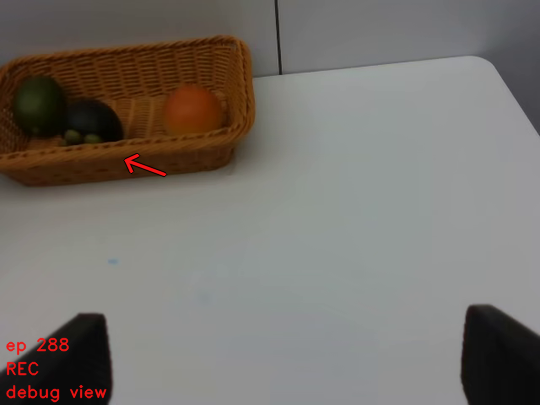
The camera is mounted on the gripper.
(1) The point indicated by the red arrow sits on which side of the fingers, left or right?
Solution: Left.
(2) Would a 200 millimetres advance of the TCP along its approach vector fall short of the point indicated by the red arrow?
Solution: Yes.
